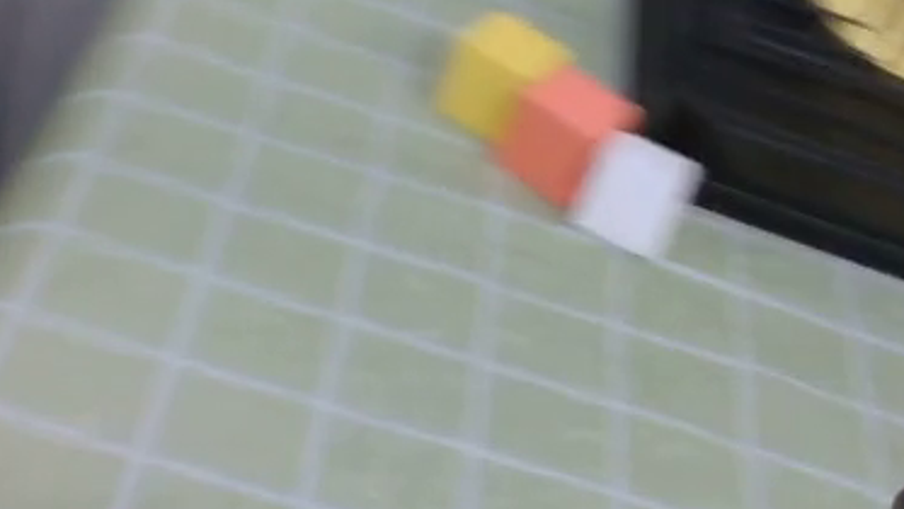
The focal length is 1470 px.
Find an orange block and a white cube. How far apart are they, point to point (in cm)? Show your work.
Orange block: at (568, 115), depth ~ 54.5 cm
White cube: at (638, 187), depth ~ 53.7 cm
Offset across the image ~ 3.7 cm
Depth offset = 54.5 - 53.7 = 0.8 cm
Straight-line distance = sqrt(offset across the image**2 + depth offset**2) = sqrt(3.7**2 + 0.8**2) = 3.8 cm
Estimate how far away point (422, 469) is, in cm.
43.7
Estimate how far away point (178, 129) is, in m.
0.520
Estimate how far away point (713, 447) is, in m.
0.487
